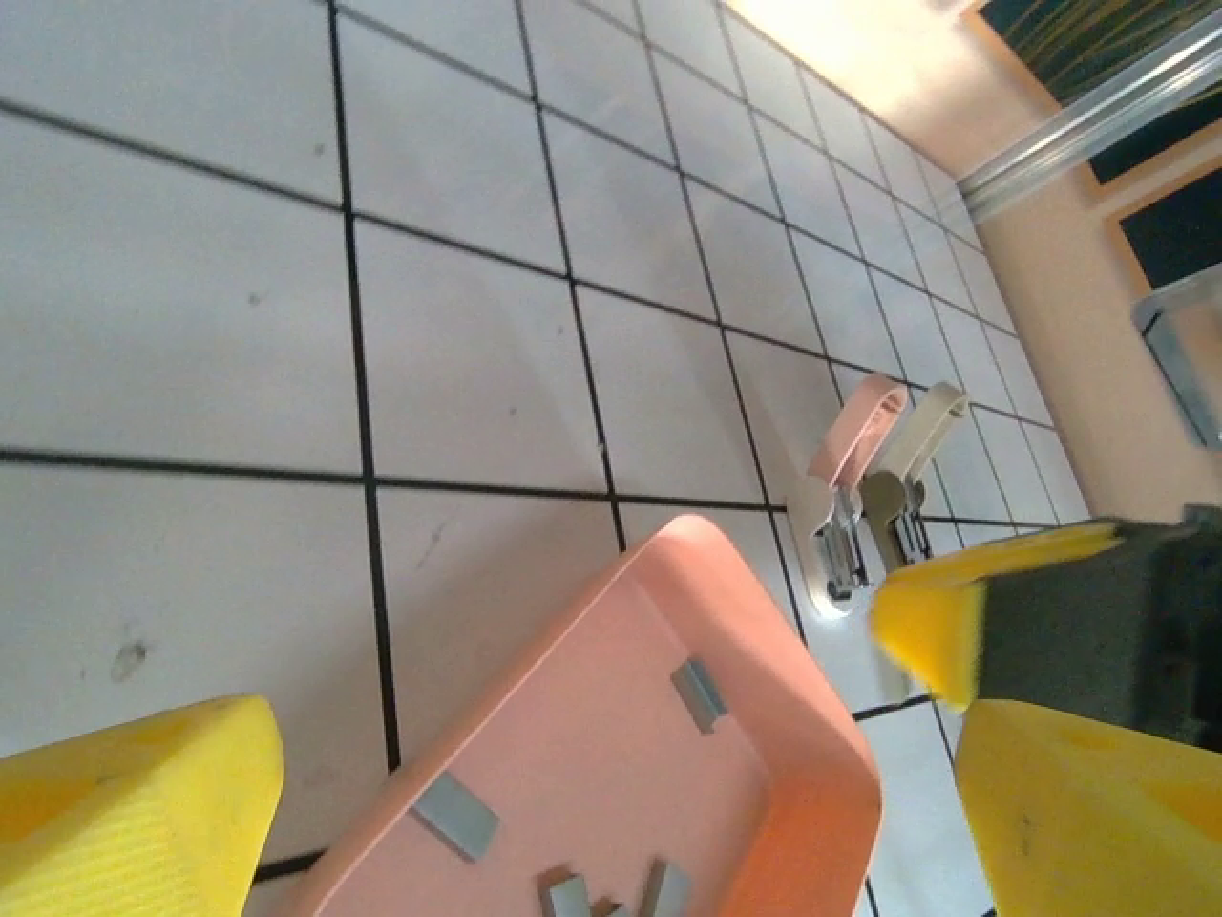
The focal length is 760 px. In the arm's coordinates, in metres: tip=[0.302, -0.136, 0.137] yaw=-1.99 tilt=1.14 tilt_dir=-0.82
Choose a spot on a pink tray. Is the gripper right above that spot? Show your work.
Pink tray: pixel (600, 778)
Going straight down, the gripper lands at: (264, 815)
Gap right in the picture: about 0.102 m
Gap up in the picture: about 0.018 m
Picture right, in the arm's axes = (cos(yaw), sin(yaw)) = (cos(-1.99), sin(-1.99)) = (-0.407, -0.913)
Picture up, in the arm's axes = (-sin(yaw), cos(yaw)) = (0.913, -0.407)
Move = gap right * picture right + gap up * picture up = 0.102 * (-0.407, -0.913) + 0.018 * (0.913, -0.407) = (-0.025, -0.100) m
Target = tip + move = (0.302, -0.136) + (-0.025, -0.100) = (0.277, -0.236) m
Distance to move = sqrt((-0.025)^2 + (-0.100)^2) = 0.103 m
Lined up (within 0.02 m)? 0.103 >= 0.02, so no
